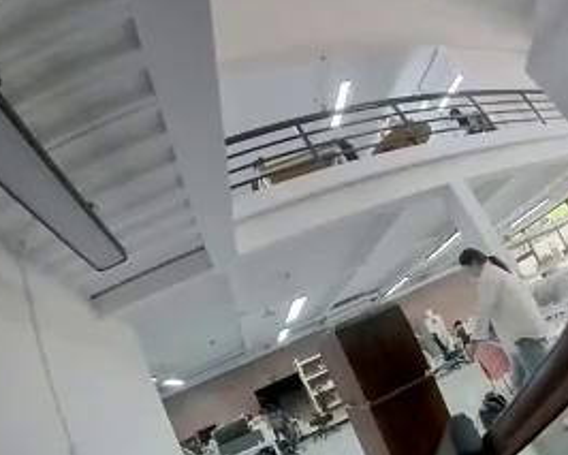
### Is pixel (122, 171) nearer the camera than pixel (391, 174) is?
Yes.

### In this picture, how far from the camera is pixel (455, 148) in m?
3.52

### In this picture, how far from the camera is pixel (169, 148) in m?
1.83

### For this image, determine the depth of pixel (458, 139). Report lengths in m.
3.61

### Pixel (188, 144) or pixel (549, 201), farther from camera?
pixel (549, 201)

